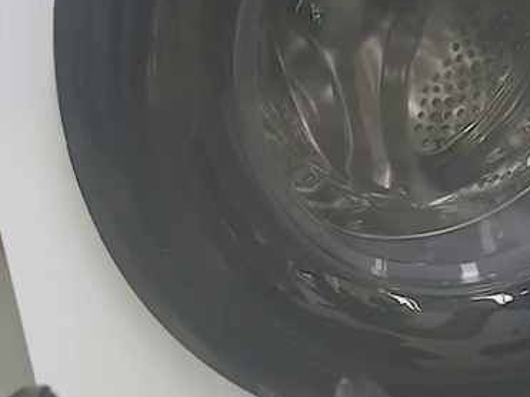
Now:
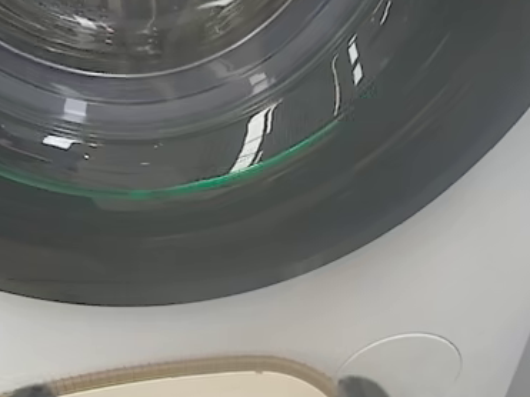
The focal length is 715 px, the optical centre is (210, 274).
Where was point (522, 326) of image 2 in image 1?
out of view
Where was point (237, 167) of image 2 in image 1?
out of view
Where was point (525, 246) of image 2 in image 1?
out of view
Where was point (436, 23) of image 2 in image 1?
out of view
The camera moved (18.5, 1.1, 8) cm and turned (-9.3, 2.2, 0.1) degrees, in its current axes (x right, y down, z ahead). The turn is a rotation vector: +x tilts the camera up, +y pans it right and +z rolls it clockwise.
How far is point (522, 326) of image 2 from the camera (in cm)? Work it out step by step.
Match in image 1: out of view, so can't triangulate
Estimated depth ≈ 54.7 cm
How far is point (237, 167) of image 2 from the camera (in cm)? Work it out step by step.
Match in image 1: out of view, so can't triangulate
Estimated depth ≈ 40.4 cm
